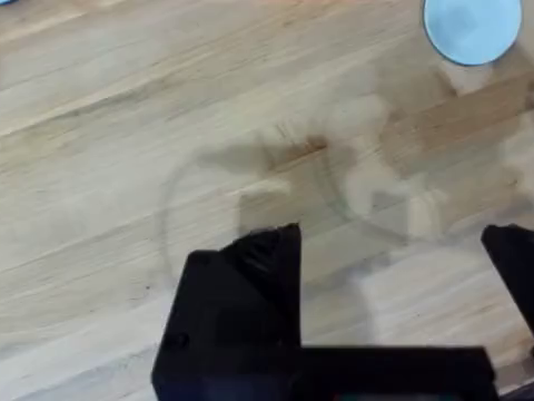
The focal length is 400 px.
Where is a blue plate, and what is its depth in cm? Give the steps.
Location: (473, 27)
Opposite edges: (427, 32), (517, 32)
Size in pixels = 517 - 427 = 90 px
Real size ≈ 10.7 cm
Depth = focal length * real size / size in pixels = 400 * 10.7 / 90 = 47.6 cm
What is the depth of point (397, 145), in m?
0.475
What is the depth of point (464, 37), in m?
0.469
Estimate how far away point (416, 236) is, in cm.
48.1
